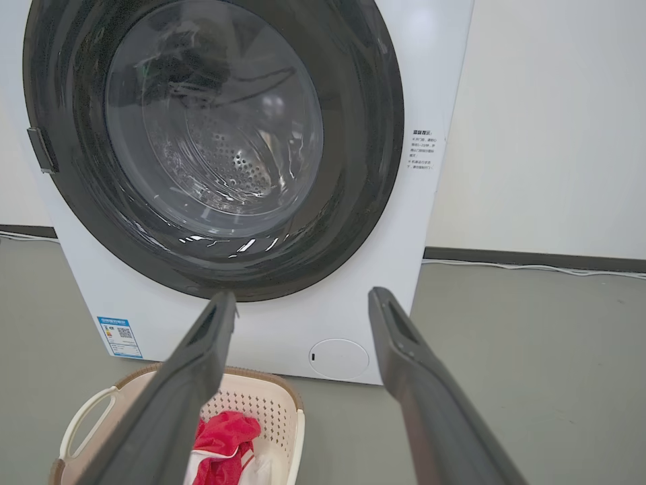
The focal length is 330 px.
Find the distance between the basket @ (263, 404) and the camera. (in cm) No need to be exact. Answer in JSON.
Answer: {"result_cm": 51}
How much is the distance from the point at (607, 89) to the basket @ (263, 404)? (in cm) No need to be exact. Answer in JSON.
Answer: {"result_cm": 95}
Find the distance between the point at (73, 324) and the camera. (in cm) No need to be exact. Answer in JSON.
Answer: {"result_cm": 78}
